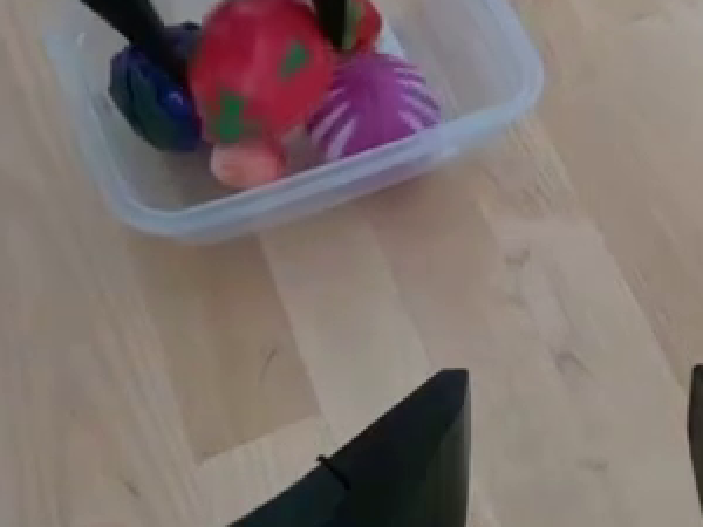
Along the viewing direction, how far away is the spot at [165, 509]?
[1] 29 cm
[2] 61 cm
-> [1]
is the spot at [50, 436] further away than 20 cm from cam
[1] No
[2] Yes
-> [2]
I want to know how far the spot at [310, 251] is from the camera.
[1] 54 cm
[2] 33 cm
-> [2]
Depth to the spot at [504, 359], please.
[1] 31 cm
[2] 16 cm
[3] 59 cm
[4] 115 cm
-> [1]
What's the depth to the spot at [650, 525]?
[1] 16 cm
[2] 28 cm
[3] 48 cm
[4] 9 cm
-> [2]
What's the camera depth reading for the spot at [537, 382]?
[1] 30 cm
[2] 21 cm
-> [1]
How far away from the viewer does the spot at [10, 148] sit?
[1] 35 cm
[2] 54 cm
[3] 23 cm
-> [1]
